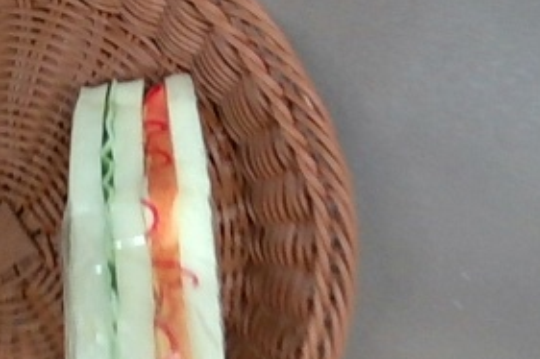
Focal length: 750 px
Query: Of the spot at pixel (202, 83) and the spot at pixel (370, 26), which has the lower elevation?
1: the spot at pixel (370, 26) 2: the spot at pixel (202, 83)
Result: 1: the spot at pixel (370, 26)
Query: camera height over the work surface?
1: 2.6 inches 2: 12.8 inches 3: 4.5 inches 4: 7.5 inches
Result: 2: 12.8 inches
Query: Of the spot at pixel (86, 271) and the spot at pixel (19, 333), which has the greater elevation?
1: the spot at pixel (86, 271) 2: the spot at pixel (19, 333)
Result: 1: the spot at pixel (86, 271)
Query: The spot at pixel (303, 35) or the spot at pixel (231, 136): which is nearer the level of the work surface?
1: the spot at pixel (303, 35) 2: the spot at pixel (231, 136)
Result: 1: the spot at pixel (303, 35)
